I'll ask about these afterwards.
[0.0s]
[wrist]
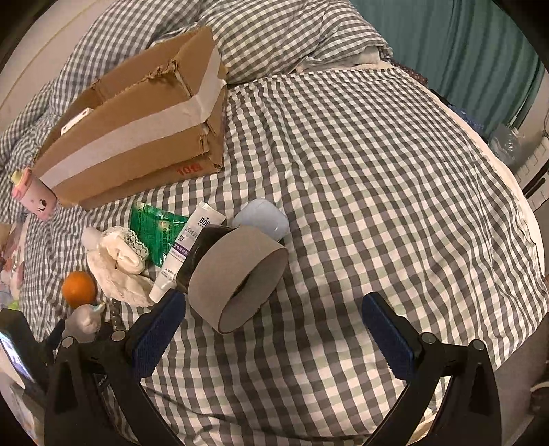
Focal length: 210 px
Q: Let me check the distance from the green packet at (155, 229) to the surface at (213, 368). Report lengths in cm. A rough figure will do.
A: 14
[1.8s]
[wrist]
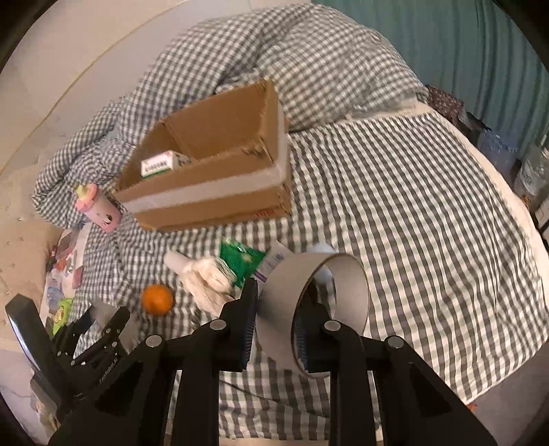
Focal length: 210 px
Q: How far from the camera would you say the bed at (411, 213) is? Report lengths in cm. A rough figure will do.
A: 27
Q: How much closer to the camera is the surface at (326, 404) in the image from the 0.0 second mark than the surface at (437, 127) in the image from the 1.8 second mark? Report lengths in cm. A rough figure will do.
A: 20
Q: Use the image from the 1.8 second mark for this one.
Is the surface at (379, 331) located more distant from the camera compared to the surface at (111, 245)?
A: No
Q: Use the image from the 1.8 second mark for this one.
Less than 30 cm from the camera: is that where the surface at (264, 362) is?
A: Yes
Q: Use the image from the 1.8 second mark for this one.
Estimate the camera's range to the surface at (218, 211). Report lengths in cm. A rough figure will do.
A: 30
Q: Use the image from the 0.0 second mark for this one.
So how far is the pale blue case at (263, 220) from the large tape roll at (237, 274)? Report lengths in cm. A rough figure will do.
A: 8
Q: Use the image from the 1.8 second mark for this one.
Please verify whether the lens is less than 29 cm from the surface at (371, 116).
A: No
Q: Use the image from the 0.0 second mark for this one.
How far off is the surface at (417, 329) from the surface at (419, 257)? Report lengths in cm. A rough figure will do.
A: 7
